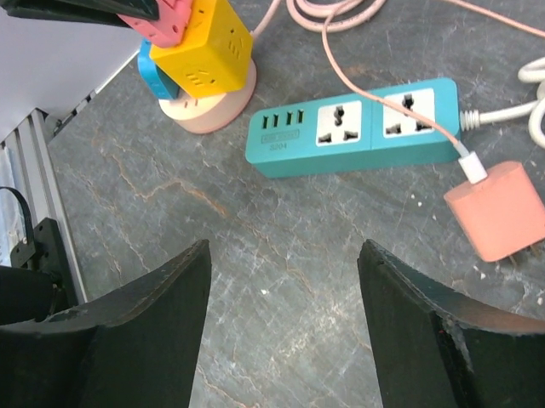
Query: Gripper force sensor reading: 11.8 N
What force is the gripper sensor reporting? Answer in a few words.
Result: 11.8 N
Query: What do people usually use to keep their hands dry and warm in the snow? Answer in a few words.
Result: A pair of waterproof gloves
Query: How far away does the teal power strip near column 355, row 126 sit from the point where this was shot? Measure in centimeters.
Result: 26.0
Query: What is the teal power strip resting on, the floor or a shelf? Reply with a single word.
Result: Floor
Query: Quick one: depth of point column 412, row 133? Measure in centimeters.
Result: 23.8
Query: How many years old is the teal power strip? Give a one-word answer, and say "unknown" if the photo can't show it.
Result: Unknown
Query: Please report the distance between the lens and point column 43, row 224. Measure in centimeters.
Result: 43.3
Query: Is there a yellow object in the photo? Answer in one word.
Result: Yes
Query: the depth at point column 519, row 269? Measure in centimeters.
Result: 21.1
